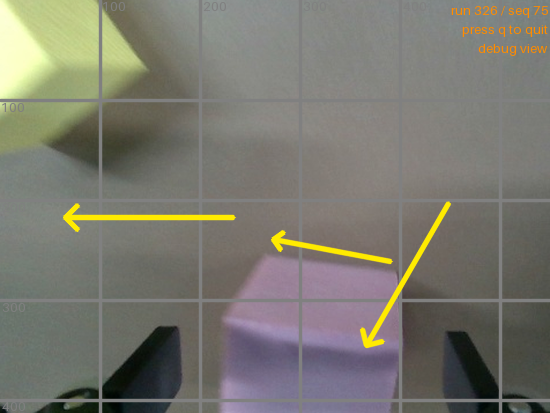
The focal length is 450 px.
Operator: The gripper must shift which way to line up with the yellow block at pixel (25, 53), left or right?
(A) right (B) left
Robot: B
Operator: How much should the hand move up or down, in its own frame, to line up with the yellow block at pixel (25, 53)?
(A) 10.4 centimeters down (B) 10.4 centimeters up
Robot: B
